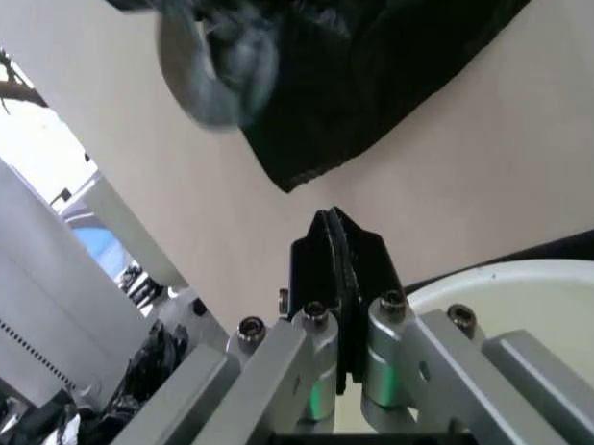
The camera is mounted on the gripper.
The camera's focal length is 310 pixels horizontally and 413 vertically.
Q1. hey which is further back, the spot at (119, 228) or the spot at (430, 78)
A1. The spot at (119, 228)

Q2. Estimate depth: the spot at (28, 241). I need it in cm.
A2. 102.8 centimeters

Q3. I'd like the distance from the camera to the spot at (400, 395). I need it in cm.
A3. 9.1 centimeters

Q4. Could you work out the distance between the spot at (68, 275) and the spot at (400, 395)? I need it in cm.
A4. 131.4 centimeters

